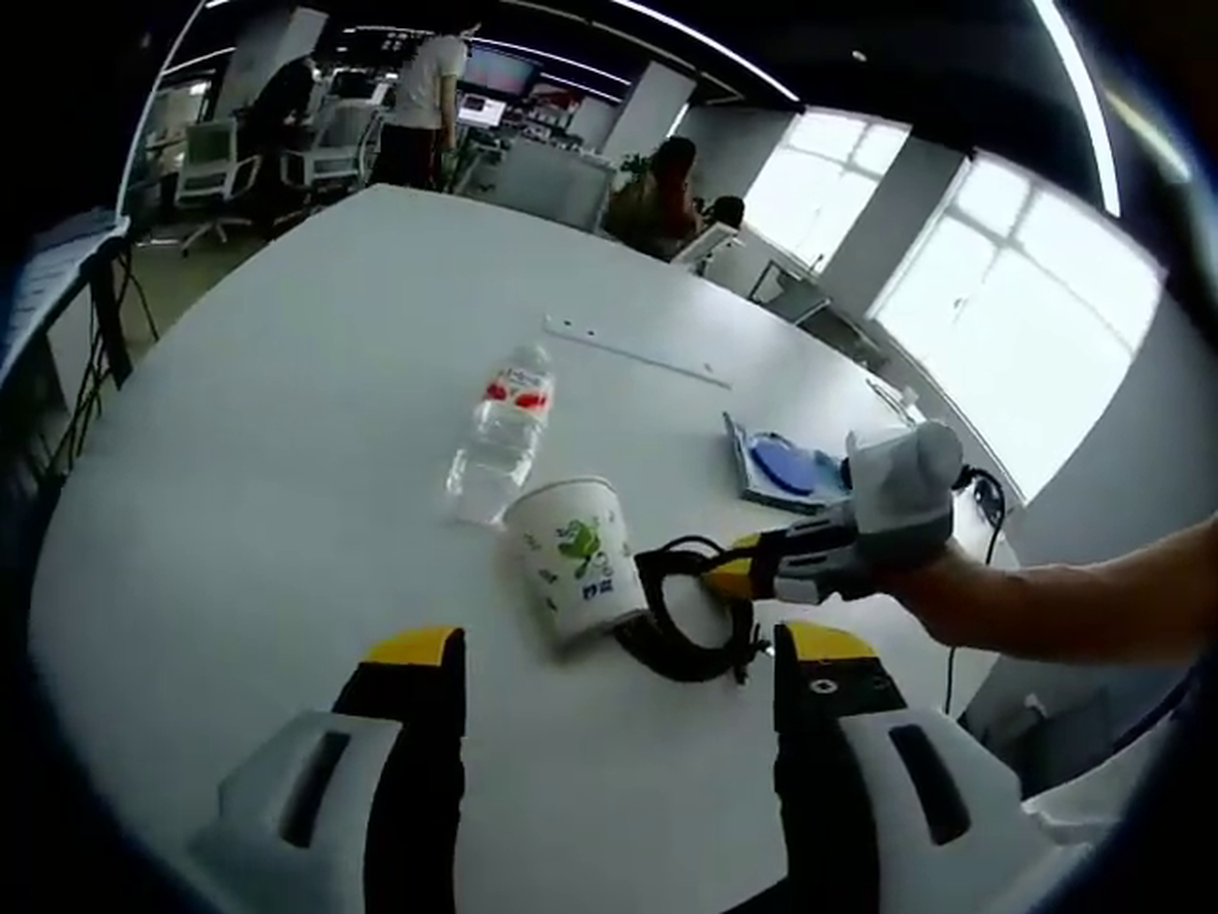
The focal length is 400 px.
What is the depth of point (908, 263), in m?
2.097
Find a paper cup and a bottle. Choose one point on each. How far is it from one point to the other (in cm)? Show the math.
Paper cup: pixel (564, 528), depth ≈ 21.6 cm
Bottle: pixel (491, 465), depth ≈ 25.8 cm
Offset in the image plane ≈ 6.4 cm
Depth offset = 25.8 − 21.6 = 4.2 cm
Distance = √(offset in the image plane² + depth offset²) = √(6.4² + 4.2²) = 7.7 cm
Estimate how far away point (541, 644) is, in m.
0.217
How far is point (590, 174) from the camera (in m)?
1.374
